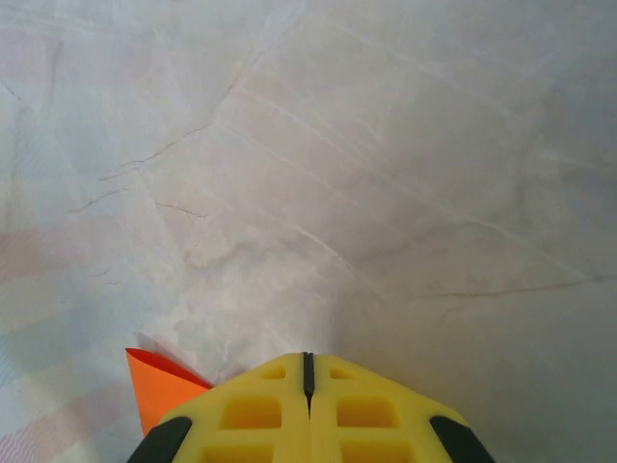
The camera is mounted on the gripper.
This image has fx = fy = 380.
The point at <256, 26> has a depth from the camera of 3.6 in.
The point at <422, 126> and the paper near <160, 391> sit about 5.7 in from each other.
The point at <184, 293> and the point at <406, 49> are 4.2 in apart.
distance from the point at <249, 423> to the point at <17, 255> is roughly 10.0 in
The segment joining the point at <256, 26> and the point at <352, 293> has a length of 2.7 in.
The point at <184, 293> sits 5.3 in from the camera.
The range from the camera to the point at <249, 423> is 2.9 in.
